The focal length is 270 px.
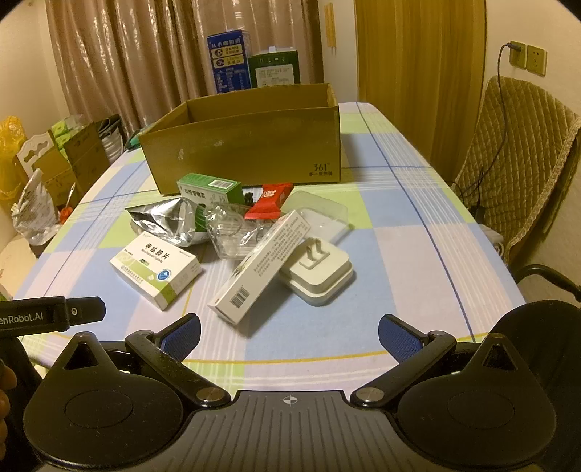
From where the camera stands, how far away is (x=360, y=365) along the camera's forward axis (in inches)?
8.46

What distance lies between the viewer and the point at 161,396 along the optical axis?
0.164 feet

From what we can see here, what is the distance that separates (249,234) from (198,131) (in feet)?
0.667

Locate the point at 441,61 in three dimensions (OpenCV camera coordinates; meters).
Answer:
(0.503, -0.633, 0.632)

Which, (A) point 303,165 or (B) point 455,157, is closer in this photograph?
(A) point 303,165

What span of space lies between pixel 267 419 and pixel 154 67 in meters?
1.883

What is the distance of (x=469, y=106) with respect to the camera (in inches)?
28.94

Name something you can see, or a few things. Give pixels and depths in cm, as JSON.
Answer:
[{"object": "green carton", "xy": [211, 188], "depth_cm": 35.3}, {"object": "table", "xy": [417, 254], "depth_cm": 30.0}, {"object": "white tablet box", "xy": [156, 270], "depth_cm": 28.7}, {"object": "cardboard box", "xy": [246, 145], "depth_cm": 38.8}]

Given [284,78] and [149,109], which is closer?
[284,78]

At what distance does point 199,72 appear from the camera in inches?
51.32

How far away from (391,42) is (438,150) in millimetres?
450

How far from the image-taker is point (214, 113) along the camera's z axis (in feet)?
1.768

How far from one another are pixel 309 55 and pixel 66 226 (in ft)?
4.837

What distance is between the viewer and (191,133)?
375 millimetres

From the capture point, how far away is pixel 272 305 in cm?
27.1

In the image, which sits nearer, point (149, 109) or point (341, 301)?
point (341, 301)

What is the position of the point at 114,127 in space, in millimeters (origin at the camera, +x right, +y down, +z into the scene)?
(-1103, -770, 1307)

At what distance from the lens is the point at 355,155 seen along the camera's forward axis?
500mm
